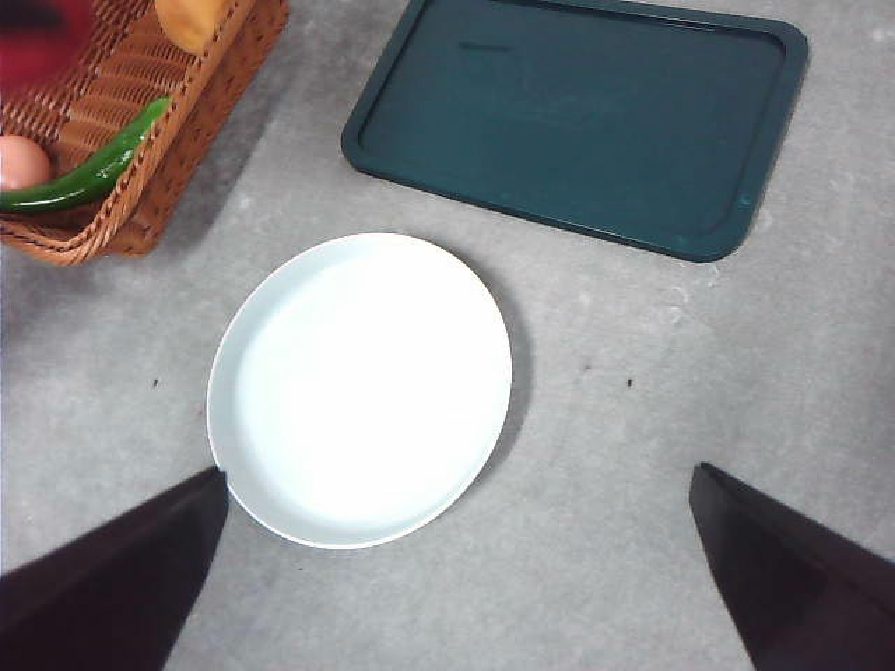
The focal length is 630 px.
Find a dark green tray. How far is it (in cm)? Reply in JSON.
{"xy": [579, 119], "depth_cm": 40.5}
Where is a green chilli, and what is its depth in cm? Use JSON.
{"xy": [87, 171], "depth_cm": 41.6}
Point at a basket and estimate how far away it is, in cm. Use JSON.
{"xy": [133, 126], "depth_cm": 42.1}
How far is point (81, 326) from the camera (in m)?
0.454
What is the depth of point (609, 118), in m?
0.400
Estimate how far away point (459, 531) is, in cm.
34.3
